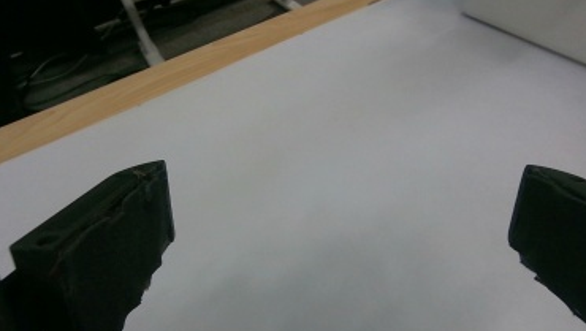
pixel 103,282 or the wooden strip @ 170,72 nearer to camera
pixel 103,282
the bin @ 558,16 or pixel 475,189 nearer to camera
pixel 475,189
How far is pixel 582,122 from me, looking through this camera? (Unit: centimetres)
about 27.0cm
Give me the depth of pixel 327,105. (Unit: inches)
about 12.5in
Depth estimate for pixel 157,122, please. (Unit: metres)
about 0.328m
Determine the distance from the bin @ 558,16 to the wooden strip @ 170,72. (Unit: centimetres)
about 41.4cm
